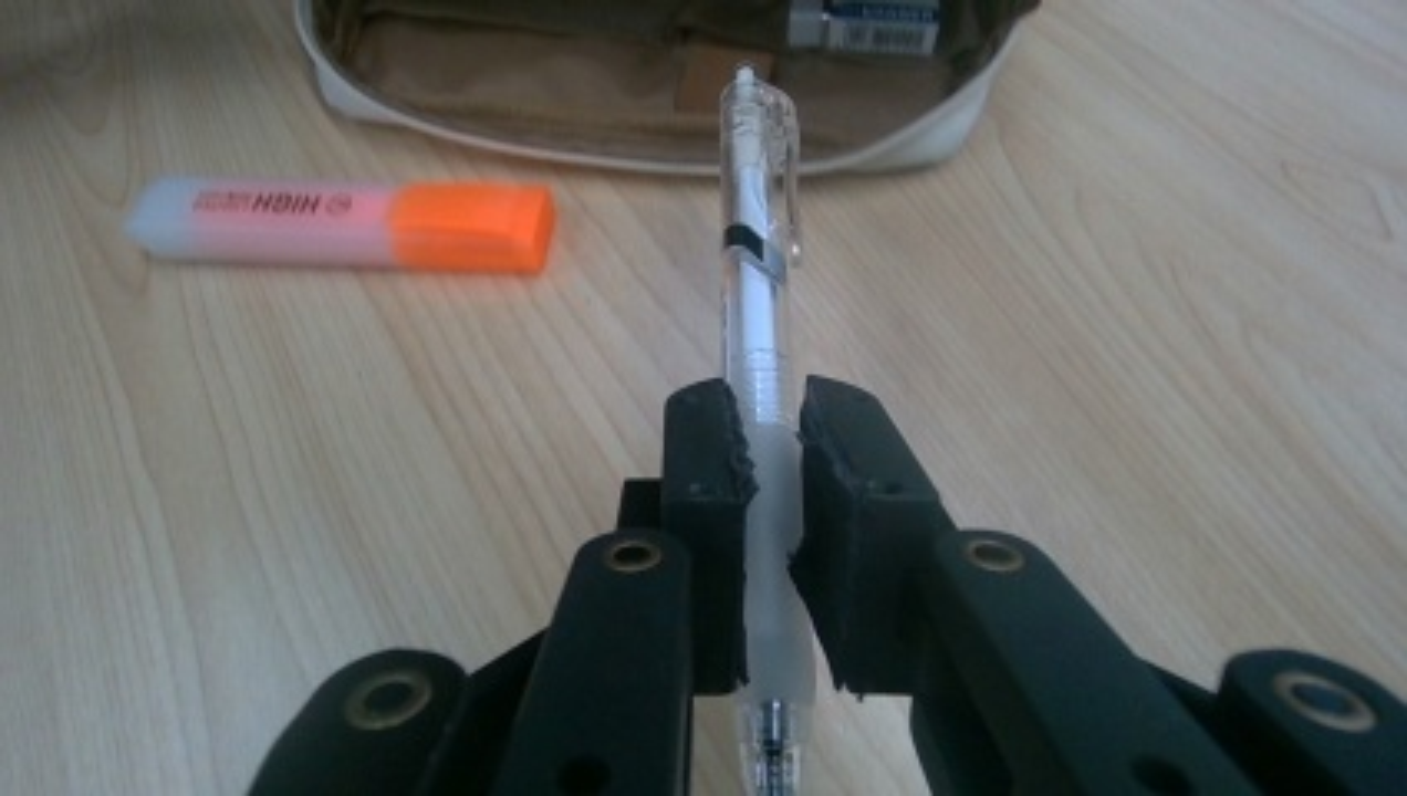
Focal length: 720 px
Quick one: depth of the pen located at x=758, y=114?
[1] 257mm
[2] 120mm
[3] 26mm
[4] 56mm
[2]
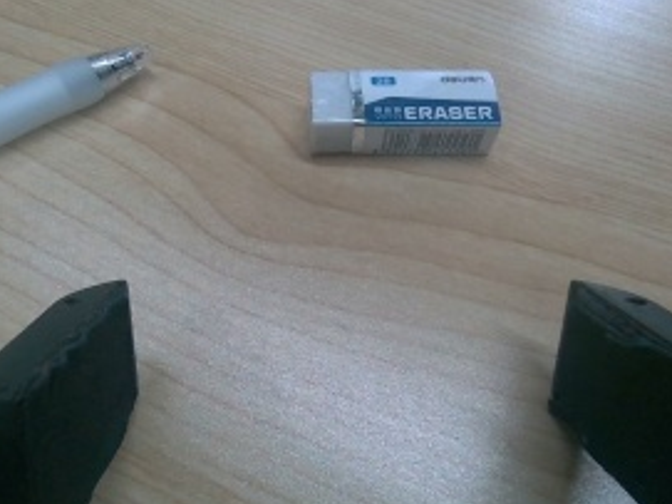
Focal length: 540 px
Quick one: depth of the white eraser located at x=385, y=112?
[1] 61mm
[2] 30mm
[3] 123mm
[3]
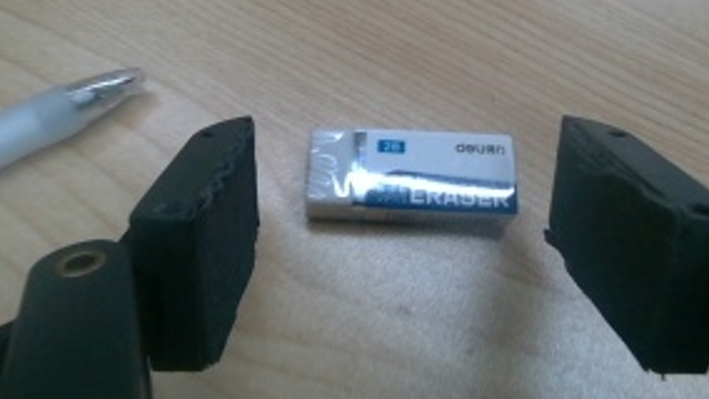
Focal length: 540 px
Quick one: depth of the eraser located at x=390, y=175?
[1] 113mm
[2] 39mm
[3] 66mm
[1]
